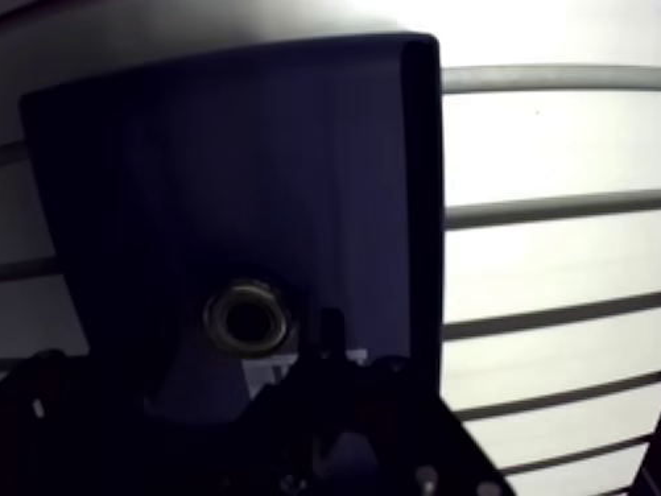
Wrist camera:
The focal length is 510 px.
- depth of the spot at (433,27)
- roughly 15.1 cm
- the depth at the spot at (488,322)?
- roughly 20.4 cm
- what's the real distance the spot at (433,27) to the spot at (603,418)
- roughly 21.0 cm
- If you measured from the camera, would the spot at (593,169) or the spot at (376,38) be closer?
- the spot at (376,38)
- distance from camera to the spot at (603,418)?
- roughly 22.8 cm
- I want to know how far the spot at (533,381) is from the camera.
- roughly 21.4 cm
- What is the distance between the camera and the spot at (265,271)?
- roughly 18.2 cm
